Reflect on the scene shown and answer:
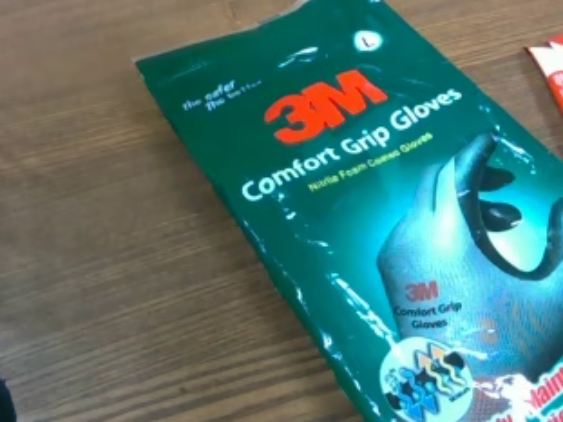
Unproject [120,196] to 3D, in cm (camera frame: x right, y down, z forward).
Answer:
(-7.4, -0.7, 27.5)

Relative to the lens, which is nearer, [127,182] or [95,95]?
[127,182]

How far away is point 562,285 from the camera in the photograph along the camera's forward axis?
0.689 ft

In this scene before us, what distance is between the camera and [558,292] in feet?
0.683

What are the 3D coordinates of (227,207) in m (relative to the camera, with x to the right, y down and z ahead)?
(-0.022, -0.002, 0.249)

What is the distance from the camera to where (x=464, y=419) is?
18.9cm

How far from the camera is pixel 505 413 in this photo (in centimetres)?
18.8

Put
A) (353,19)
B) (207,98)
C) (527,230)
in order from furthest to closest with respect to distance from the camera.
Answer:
(353,19), (207,98), (527,230)

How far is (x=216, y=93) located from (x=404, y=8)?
5.28 inches

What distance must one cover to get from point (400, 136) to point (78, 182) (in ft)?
0.498

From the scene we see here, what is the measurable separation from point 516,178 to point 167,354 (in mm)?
159

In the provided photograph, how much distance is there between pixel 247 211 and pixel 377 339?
76 mm

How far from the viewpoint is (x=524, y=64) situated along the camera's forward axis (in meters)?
0.306

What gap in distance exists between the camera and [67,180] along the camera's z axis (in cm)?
28.4

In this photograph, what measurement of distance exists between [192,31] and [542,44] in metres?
0.199

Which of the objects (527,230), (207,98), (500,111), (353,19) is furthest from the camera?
(353,19)

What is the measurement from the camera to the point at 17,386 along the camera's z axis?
0.226 meters

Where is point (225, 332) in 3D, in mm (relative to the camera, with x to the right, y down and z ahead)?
(-21, 47, 231)

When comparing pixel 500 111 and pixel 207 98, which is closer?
pixel 500 111

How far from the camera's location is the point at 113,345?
23.3 centimetres

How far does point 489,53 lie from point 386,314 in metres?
0.175

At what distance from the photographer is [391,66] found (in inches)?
11.39

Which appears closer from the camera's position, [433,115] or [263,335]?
[263,335]
